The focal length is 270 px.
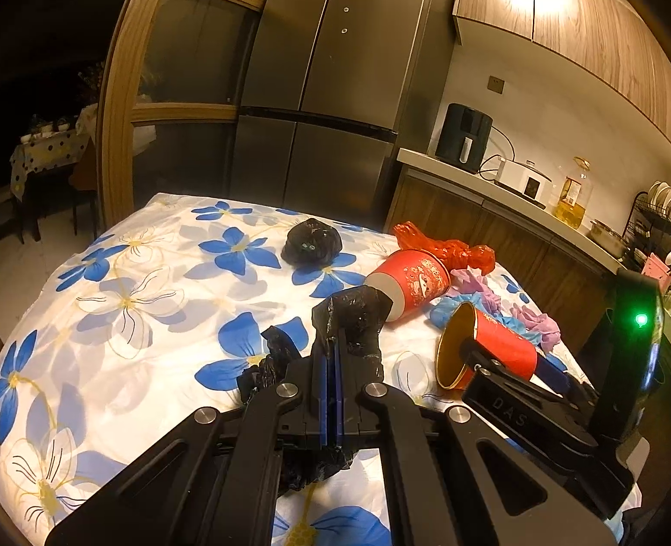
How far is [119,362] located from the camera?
0.440 feet

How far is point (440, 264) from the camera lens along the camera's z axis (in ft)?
0.94

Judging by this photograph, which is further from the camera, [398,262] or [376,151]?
[376,151]

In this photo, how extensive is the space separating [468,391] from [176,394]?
17.8 cm

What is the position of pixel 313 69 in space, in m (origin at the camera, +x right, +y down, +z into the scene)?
(-0.076, -0.730, 0.752)

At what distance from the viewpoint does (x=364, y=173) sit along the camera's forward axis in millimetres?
837

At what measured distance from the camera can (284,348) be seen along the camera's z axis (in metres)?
0.12

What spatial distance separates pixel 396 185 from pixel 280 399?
962 millimetres

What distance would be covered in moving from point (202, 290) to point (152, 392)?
117mm

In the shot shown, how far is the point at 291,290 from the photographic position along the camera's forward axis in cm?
27.0

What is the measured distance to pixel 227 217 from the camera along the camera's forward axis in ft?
1.26

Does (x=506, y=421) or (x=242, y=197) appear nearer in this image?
(x=506, y=421)

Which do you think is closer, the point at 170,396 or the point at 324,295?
the point at 170,396

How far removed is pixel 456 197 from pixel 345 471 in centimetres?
91.4

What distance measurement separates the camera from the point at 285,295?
260mm

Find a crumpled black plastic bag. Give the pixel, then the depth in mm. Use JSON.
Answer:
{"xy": [354, 319], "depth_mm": 123}

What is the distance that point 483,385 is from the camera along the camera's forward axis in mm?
119

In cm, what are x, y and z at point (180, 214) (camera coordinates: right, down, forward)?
(-24.1, -9.1, 35.8)
